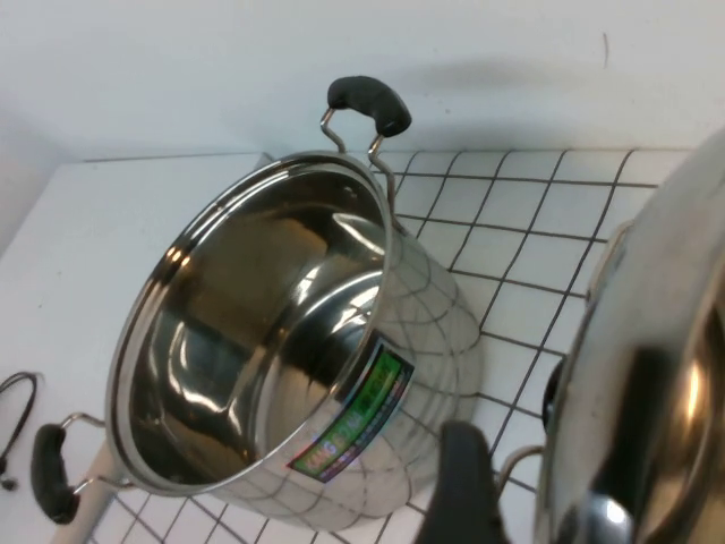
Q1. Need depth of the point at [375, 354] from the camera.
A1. About 35.0 cm.

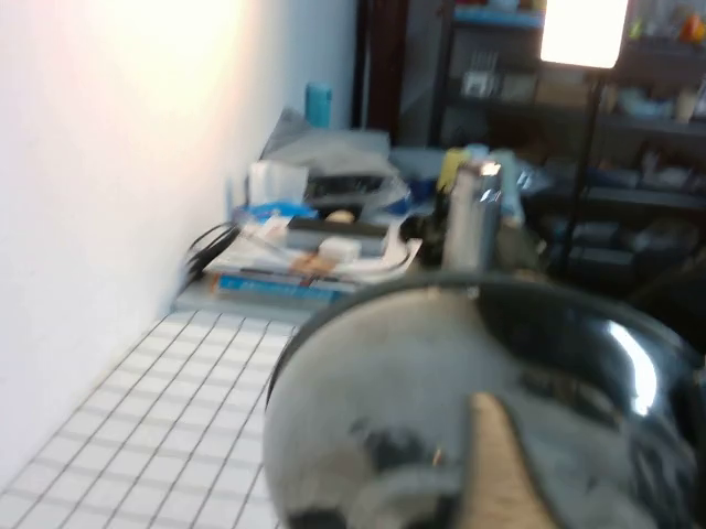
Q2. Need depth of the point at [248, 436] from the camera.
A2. About 83.5 cm.

